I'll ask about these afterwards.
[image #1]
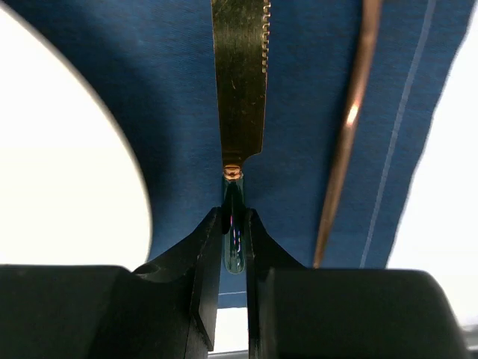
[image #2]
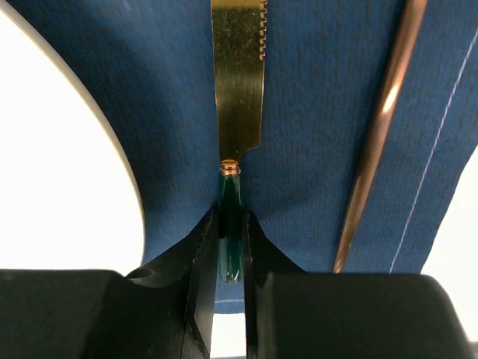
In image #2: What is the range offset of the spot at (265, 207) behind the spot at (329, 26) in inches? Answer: 2.0 inches
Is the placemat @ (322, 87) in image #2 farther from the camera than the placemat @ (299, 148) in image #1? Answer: no
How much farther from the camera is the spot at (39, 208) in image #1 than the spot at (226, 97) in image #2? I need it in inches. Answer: 1.6 inches
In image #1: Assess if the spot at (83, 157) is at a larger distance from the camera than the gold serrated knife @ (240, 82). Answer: yes
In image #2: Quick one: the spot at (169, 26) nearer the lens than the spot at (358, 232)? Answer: yes
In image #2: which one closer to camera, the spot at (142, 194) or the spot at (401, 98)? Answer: the spot at (401, 98)
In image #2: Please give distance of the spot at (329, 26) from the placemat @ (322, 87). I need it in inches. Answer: 0.8 inches
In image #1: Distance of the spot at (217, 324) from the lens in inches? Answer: 9.4 inches
